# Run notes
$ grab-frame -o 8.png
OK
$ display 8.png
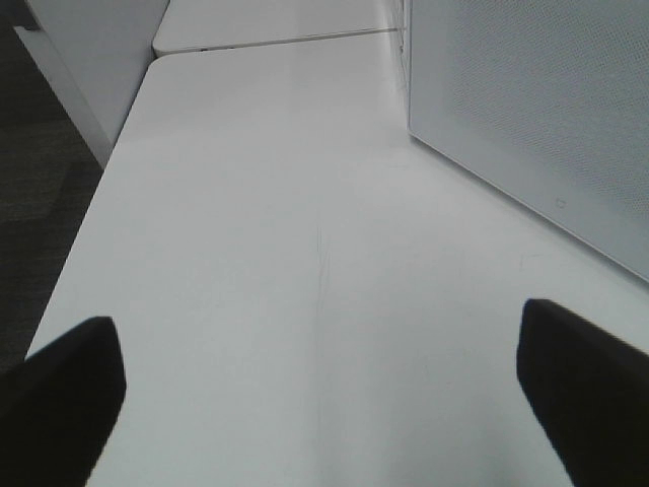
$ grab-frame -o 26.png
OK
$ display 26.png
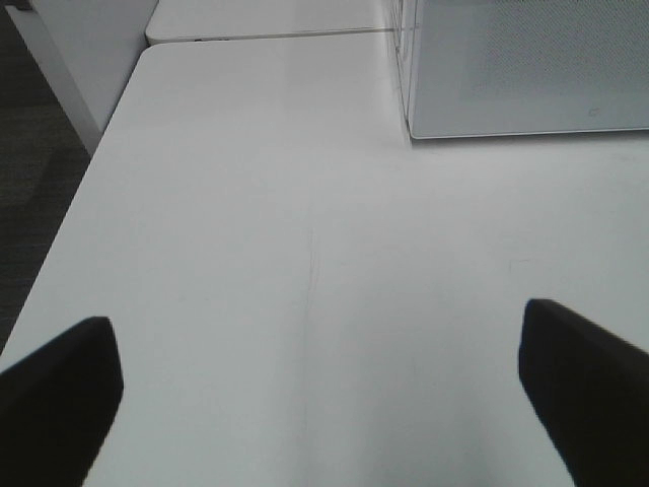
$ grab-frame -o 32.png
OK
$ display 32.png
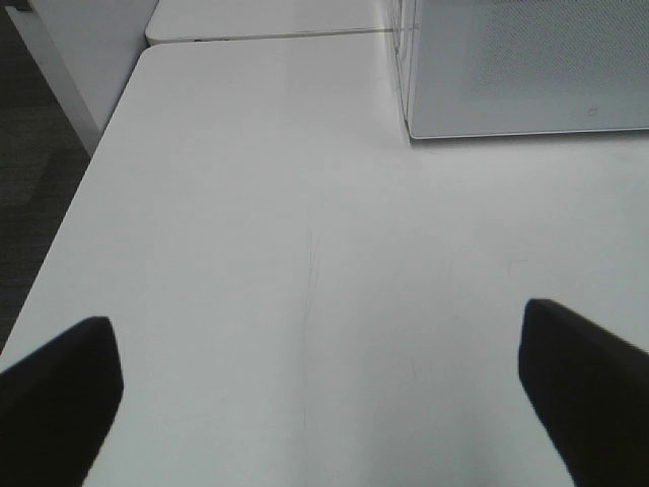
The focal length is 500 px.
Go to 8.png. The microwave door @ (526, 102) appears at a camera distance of 15.2 inches.
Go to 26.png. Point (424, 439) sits 13.6 inches from the camera.
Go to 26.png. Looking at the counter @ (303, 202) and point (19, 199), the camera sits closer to the counter @ (303, 202).
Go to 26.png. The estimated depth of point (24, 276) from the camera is 56.3 inches.
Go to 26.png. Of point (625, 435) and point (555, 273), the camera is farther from point (555, 273).
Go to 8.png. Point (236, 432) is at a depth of 14.4 inches.
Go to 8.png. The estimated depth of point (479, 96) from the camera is 16.6 inches.
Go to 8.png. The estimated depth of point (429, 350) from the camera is 15.3 inches.
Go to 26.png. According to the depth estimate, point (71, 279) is 18.2 inches from the camera.
